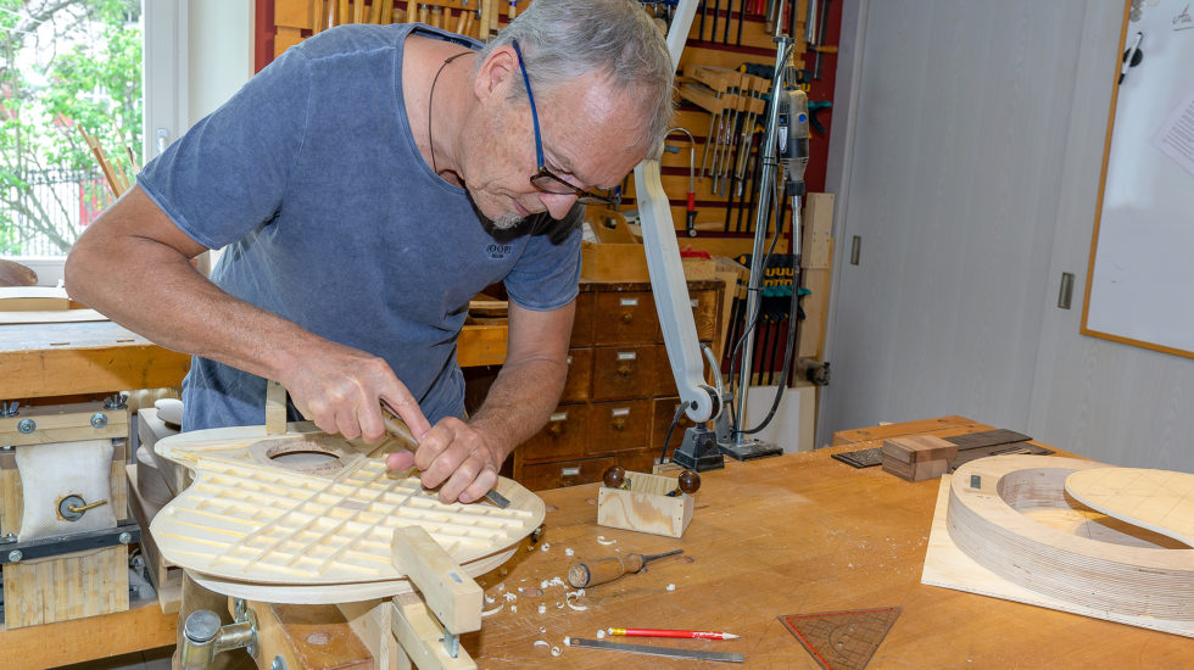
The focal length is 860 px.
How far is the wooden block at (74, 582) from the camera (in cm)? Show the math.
Edges: (3, 597), (128, 577)
Physical size parallel to the image plane ≈ 29.1 cm
Size in the image = √((128 - 3)² + (597 - 577)²) = 127 px
Depth = focal length × physical size / size in the image = 860 × 29.1 / 127 = 197.1 cm
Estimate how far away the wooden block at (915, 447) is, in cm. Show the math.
Edges: (882, 453), (957, 446)
Physical size parallel to the image plane ≈ 16.1 cm
Size in the image = √((957 - 882)² + (453 - 446)²) = 75 px
Depth = focal length × physical size / size in the image = 860 × 16.1 / 75 = 184.6 cm
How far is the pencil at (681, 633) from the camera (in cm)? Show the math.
Edges: (606, 632), (740, 636)
Physical size parallel to the image plane ≈ 17.9 cm
Size in the image = √((740 - 606)² + (636 - 632)²) = 134 px
Depth = focal length × physical size / size in the image = 860 × 17.9 / 134 = 114.9 cm
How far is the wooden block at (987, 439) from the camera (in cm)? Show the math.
Edges: (945, 438), (1030, 439)
Physical size parallel to the image plane ≈ 20.9 cm
Size in the image = √((1030 - 945)² + (439 - 438)²) = 85 px
Depth = focal length × physical size / size in the image = 860 × 20.9 / 85 = 211.5 cm
